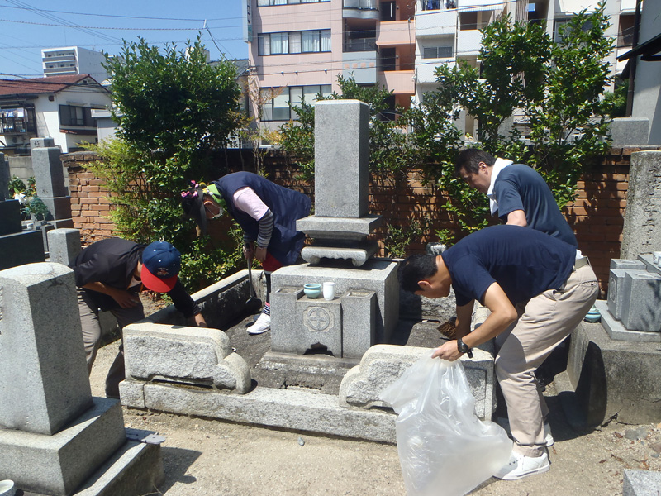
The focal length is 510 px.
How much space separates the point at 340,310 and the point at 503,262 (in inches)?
56.3

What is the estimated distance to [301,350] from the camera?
4.14m

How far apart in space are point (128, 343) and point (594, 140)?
5.14 m

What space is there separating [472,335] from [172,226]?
16.5ft

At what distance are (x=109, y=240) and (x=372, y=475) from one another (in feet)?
8.26

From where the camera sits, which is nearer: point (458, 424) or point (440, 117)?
point (458, 424)

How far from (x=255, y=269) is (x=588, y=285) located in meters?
4.70

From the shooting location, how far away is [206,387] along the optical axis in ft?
12.3

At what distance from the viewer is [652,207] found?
16.3 ft

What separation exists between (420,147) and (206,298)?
3186mm

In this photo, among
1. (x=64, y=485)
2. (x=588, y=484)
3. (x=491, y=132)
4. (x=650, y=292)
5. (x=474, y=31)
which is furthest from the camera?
(x=474, y=31)

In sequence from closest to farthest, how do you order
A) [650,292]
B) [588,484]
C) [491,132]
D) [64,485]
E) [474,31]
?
1. [64,485]
2. [588,484]
3. [650,292]
4. [491,132]
5. [474,31]

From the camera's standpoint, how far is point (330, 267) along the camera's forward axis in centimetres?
449

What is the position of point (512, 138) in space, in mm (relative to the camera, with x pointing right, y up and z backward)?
(2119, 1273, -5898)

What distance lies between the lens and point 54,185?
9531mm

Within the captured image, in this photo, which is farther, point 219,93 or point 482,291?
point 219,93

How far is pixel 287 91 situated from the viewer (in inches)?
1047

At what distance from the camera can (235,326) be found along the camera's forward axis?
514 cm

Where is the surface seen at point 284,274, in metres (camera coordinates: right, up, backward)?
(-0.39, -0.22, -4.34)

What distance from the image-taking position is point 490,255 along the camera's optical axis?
294cm

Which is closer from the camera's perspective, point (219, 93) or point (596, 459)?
point (596, 459)

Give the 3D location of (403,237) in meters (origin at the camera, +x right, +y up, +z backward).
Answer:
(0.96, 0.14, -6.69)

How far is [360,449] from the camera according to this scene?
3383 mm
